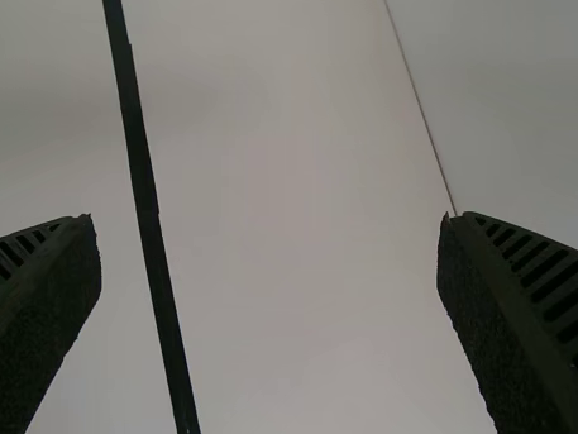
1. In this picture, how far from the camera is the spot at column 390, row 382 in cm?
That's 46.4 centimetres.
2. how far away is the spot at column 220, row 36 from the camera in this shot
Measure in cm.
It's about 52.0 centimetres away.
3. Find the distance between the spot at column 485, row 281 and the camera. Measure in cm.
Its depth is about 8.8 centimetres.
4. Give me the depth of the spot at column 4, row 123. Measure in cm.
Depth: 44.1 centimetres.
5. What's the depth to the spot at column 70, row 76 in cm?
The camera is 46.8 centimetres from the spot at column 70, row 76.
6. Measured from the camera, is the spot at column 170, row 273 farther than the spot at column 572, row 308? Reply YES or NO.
YES
